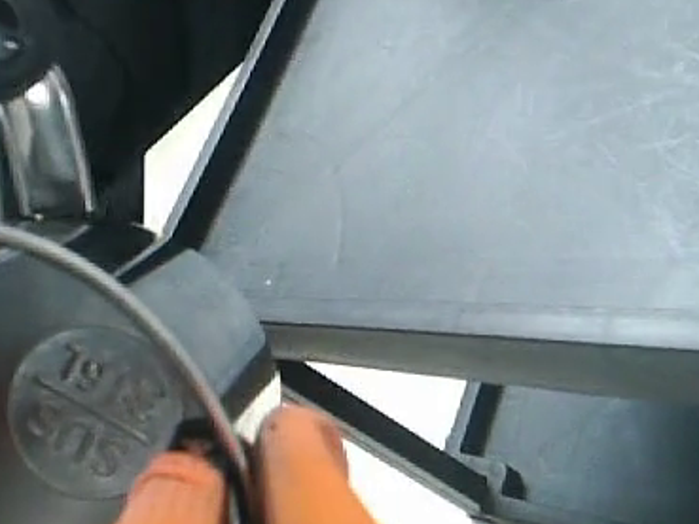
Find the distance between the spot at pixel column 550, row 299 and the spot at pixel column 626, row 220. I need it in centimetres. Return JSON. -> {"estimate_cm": 2.1}
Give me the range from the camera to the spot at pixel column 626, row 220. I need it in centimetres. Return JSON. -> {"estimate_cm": 19.3}
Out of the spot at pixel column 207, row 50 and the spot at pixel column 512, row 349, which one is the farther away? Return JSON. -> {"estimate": "spot at pixel column 207, row 50"}
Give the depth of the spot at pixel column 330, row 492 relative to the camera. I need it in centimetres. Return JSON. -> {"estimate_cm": 9.5}
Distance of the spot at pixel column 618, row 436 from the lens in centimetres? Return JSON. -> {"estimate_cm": 34.0}
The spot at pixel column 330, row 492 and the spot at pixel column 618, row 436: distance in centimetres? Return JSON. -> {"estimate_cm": 26.5}
